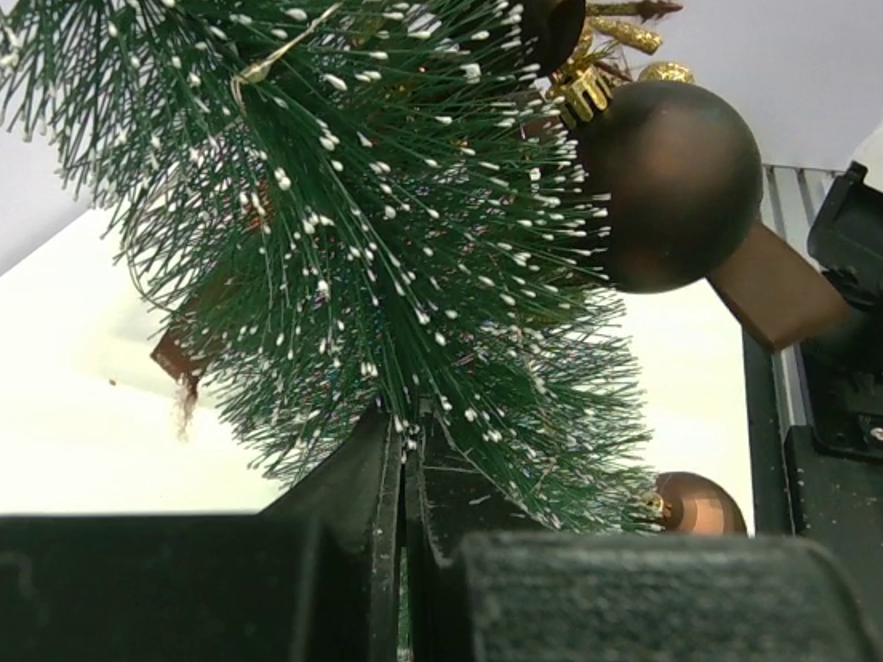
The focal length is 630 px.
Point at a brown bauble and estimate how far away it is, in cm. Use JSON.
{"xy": [672, 155], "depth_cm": 12.9}
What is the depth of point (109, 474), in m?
0.44
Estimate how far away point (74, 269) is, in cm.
63.9
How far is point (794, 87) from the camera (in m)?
0.64
